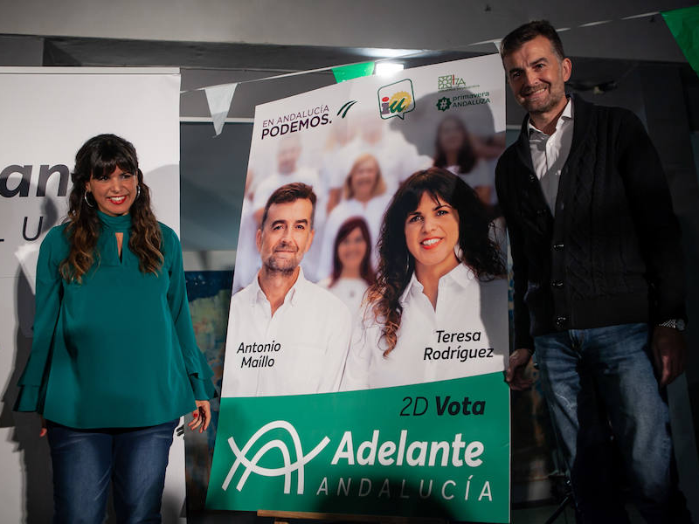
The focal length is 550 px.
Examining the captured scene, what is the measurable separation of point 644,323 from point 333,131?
144cm

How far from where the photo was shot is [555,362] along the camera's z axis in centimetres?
186

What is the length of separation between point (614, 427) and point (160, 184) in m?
2.12

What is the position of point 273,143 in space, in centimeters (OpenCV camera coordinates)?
(-35, -54, 255)

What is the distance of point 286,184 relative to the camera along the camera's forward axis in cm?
244

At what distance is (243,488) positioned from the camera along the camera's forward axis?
6.97 ft

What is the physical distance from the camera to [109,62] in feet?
10.9

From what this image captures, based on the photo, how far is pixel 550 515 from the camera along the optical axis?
3.27 m

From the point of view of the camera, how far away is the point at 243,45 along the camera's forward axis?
3118mm

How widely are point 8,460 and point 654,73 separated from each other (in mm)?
3922

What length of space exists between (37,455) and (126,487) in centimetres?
96

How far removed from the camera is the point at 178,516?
2.40 meters

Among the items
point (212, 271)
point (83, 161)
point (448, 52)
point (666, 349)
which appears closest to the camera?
point (666, 349)

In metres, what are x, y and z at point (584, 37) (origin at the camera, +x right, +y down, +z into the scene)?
(1.32, -1.26, 3.08)

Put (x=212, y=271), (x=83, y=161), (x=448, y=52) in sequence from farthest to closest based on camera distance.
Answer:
1. (x=212, y=271)
2. (x=448, y=52)
3. (x=83, y=161)

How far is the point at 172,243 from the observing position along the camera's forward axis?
213cm

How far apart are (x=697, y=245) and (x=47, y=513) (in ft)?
11.5

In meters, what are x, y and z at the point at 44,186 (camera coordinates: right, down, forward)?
(-1.43, -0.35, 2.63)

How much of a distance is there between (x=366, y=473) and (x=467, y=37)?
7.80 feet

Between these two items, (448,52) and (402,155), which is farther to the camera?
(448,52)

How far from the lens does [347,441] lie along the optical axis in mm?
2046

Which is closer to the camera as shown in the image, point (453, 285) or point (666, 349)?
point (666, 349)

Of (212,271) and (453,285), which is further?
(212,271)
